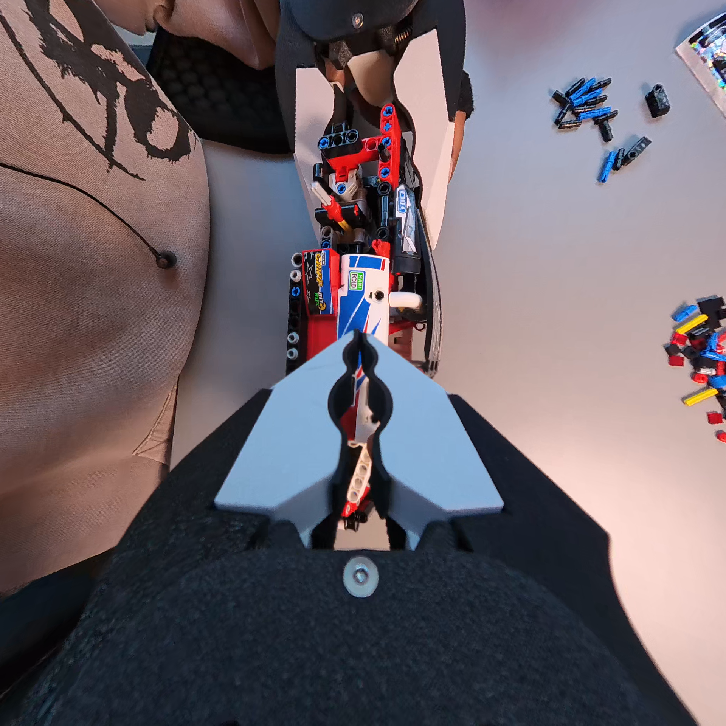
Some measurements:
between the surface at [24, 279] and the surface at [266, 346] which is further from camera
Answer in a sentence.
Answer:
It's the surface at [266, 346].
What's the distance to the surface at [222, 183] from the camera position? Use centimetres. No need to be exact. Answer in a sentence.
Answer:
I'd say 29 cm.
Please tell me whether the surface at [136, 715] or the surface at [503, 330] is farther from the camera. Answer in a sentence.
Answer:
The surface at [503, 330] is further away.
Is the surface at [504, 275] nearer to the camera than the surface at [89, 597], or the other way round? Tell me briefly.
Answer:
The surface at [504, 275].
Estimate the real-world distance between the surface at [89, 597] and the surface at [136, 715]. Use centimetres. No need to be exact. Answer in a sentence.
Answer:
My estimate is 90 cm.
